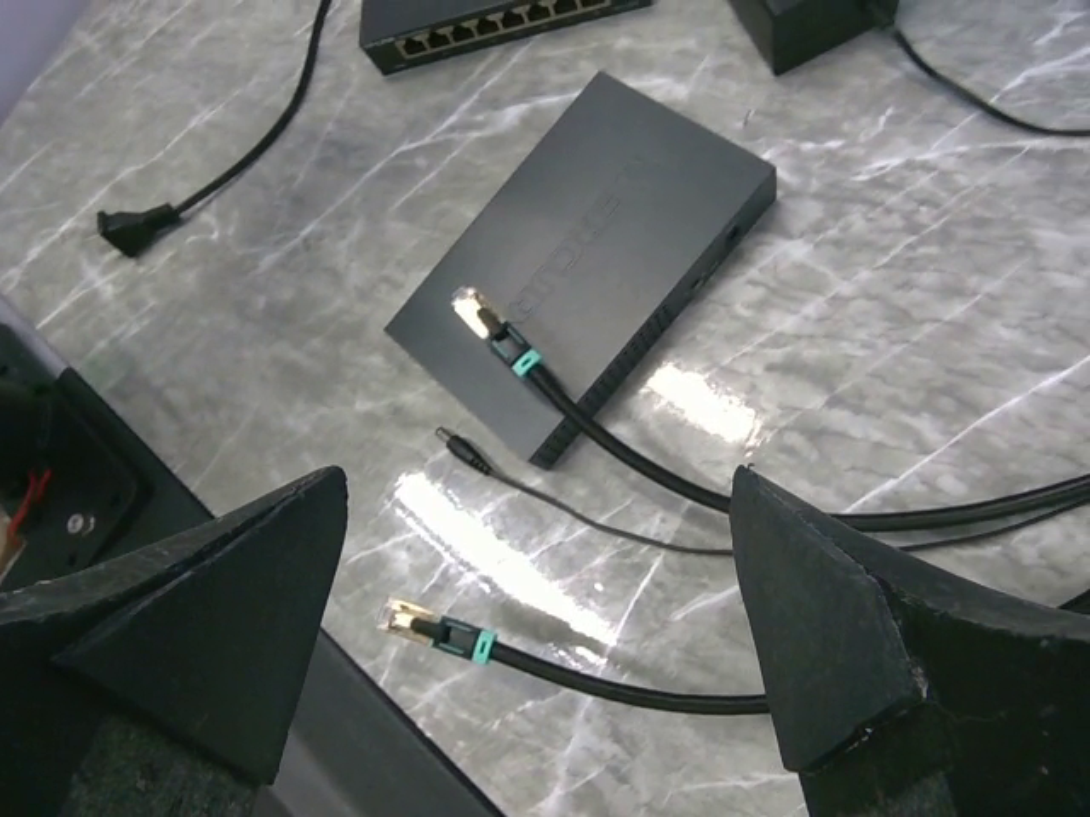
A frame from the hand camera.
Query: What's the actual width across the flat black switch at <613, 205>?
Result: 10.2 centimeters
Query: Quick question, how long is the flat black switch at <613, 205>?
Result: 15.7 centimeters
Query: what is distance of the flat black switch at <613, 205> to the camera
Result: 29.0 centimeters
